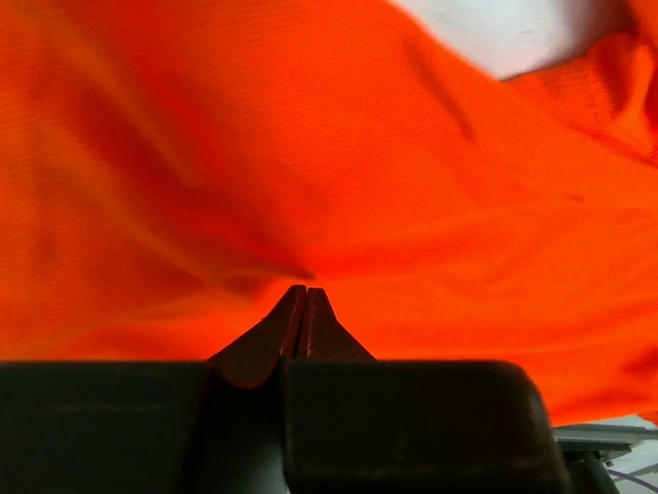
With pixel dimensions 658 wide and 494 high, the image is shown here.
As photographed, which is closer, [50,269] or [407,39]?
[407,39]

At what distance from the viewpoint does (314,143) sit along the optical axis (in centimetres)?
13.5

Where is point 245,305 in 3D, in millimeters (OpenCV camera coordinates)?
(-33, 24, 177)

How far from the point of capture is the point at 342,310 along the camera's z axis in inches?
7.60

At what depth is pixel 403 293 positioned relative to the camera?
0.645ft

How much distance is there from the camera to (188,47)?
0.353 ft

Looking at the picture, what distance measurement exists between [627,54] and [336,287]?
0.131m

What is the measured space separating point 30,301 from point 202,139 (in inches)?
3.82

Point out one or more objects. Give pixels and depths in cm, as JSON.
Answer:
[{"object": "fabric", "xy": [339, 154], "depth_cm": 14.0}]

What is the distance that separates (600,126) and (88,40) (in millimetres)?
166

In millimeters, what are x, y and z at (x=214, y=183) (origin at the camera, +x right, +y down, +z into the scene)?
(-37, -23, 140)

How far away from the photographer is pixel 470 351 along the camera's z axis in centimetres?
23.7

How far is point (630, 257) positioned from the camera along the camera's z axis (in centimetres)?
20.5

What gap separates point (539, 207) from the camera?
0.170m

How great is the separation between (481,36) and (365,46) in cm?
3.5

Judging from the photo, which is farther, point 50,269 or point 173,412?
point 50,269

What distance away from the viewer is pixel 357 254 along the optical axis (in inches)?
6.59

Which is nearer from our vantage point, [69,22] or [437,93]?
[69,22]
